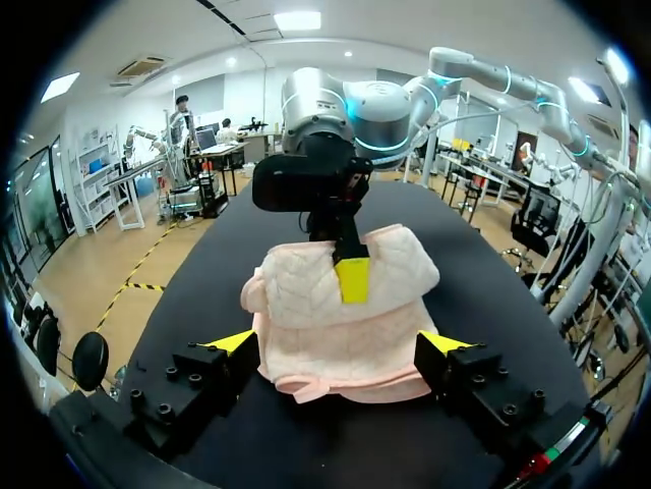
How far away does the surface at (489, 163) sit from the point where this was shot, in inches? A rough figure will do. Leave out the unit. 130
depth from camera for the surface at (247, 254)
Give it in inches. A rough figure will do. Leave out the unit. 14
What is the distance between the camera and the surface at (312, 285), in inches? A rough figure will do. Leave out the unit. 8
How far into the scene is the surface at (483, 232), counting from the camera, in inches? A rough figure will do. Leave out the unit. 87
